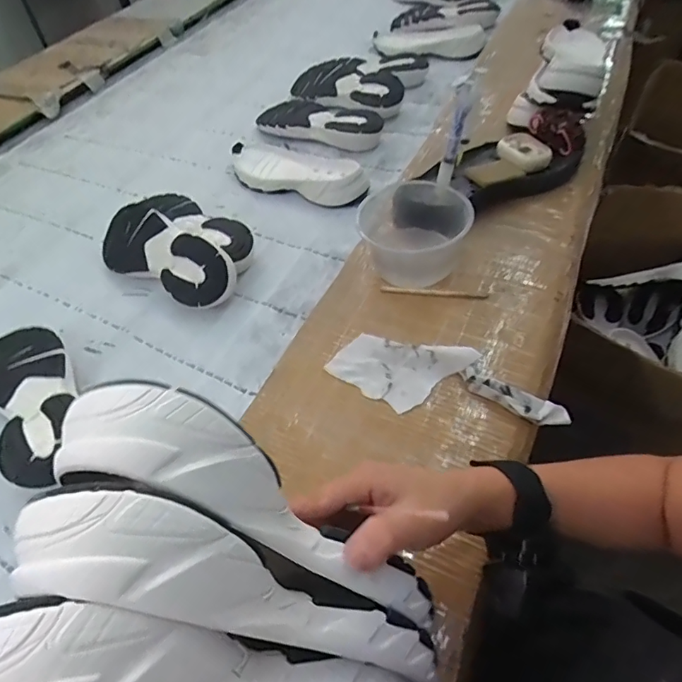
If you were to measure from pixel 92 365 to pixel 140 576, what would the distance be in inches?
19.24

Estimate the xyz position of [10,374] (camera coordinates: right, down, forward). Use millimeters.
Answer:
(-379, 39, 568)

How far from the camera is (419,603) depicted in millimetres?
285

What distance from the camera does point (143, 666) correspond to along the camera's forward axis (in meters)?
0.190

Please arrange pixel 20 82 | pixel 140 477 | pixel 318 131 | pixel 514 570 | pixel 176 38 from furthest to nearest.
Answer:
pixel 176 38, pixel 20 82, pixel 318 131, pixel 514 570, pixel 140 477

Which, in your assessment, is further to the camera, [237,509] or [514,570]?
[514,570]

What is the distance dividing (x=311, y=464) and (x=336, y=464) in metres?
0.024

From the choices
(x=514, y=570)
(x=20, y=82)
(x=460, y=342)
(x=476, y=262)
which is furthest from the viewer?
(x=20, y=82)

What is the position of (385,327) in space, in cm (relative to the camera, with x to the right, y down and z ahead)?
(5.3, -1.5, 57.9)

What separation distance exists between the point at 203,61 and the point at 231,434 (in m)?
1.292

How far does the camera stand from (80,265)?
2.448ft

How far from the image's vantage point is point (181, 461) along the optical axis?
0.216m

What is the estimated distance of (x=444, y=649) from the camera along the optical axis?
368 mm

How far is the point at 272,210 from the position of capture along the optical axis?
31.48 inches

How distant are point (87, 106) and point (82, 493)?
121.5 cm

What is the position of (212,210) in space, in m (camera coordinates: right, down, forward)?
(-0.217, -0.221, 0.835)

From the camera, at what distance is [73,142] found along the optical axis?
1.028m

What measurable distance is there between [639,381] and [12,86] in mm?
1449

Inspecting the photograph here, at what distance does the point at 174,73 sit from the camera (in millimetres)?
1221

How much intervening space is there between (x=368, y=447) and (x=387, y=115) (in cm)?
74.5

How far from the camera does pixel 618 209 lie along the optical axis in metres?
1.025

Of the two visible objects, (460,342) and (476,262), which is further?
(476,262)

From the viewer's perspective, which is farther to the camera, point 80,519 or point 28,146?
point 28,146
